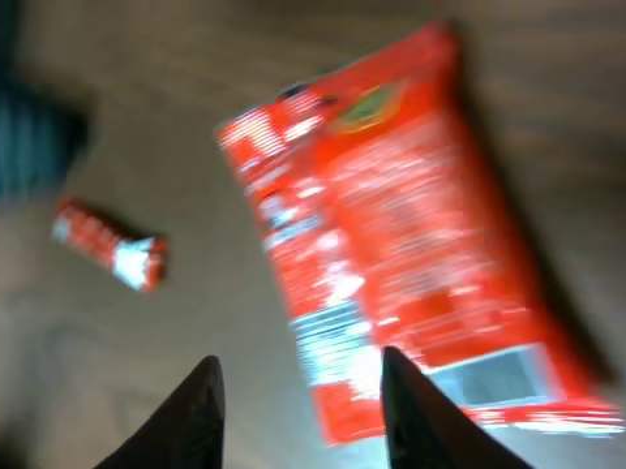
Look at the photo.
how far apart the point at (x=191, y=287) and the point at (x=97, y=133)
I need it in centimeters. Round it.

16

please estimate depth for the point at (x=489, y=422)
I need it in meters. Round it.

0.15

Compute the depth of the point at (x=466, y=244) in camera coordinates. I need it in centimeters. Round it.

15

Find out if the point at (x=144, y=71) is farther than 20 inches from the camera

No.

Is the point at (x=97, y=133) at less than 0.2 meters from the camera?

No.

